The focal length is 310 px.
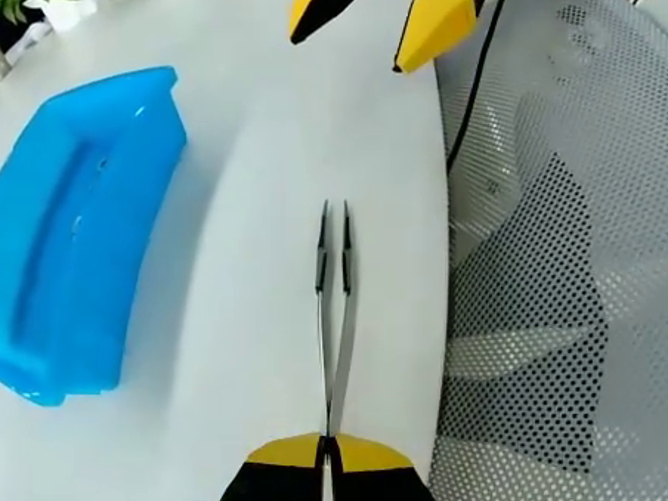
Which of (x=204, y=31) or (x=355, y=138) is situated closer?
(x=355, y=138)

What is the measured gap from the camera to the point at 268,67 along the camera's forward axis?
207mm

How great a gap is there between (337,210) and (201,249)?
0.072 metres

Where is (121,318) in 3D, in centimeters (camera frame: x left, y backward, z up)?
(10.2, -12.2, -3.0)

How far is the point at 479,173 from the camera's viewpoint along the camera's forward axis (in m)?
0.177

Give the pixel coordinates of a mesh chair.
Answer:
[609,268]

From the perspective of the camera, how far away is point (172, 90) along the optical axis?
0.641 ft

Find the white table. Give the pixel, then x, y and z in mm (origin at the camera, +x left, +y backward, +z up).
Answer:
(256, 164), at (44, -169, 49)

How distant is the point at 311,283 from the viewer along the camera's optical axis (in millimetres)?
144

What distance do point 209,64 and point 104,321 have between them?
0.212 m

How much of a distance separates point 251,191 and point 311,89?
3.66 inches

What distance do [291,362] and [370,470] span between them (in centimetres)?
6.6

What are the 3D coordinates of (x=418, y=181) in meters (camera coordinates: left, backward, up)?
(-0.049, -0.171, 0.040)

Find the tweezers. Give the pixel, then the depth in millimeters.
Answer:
(348,325), 137 millimeters

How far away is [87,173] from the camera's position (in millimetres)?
162

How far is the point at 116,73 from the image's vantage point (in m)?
0.212

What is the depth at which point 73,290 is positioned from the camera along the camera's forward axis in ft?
0.282

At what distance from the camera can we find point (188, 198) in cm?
15.8

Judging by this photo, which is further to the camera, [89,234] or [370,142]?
[370,142]

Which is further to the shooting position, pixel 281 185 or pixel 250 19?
pixel 250 19
